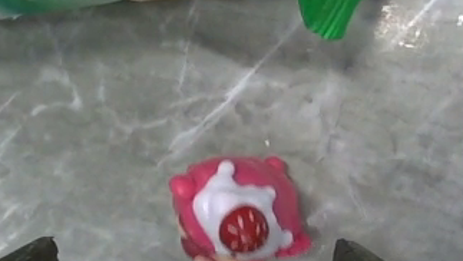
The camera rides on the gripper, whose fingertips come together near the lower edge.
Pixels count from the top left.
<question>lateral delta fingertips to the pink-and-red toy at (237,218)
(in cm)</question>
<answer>right by 1.1 cm</answer>
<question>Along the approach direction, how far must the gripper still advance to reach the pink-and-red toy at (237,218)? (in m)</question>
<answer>0.007 m</answer>
